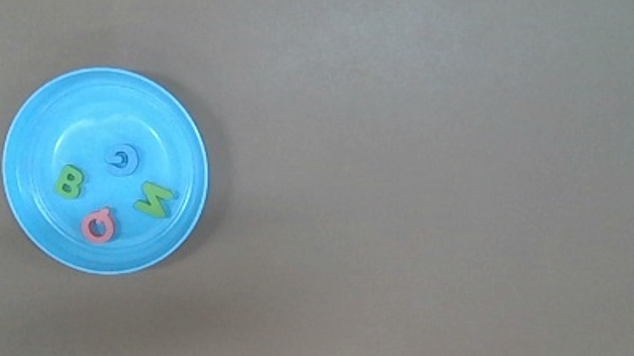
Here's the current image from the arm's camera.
Would the blue plate seen at <104, 152> make it through a 27 cm-wide passage? True or false?

True

Depth to the blue plate seen at <104, 152>, please. Give it in cm. Number only.

60.6

